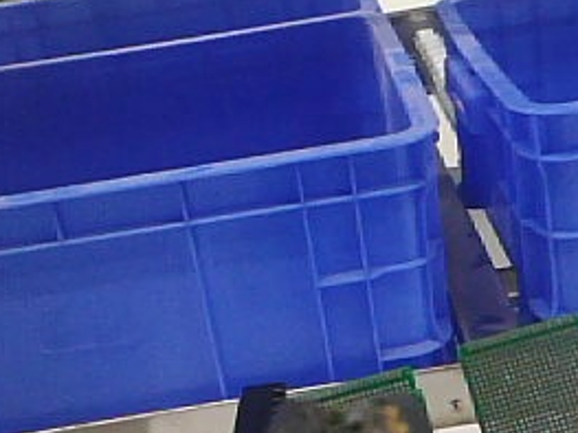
[request] Where along the depth axis is the board at (537, 407), counting from the camera? No need to be exact.
[reply] Approximately 479 mm.
[request] Where along the depth axis is pixel (135, 394), counting from the camera? No need to be exact.
[reply] Approximately 638 mm.
[request] Where along the depth axis is pixel (51, 240), counting from the camera? No need to be exact.
[reply] Approximately 594 mm.
[request] Where along the depth axis is pixel (9, 227), counting from the camera? No need to be exact.
[reply] Approximately 590 mm.
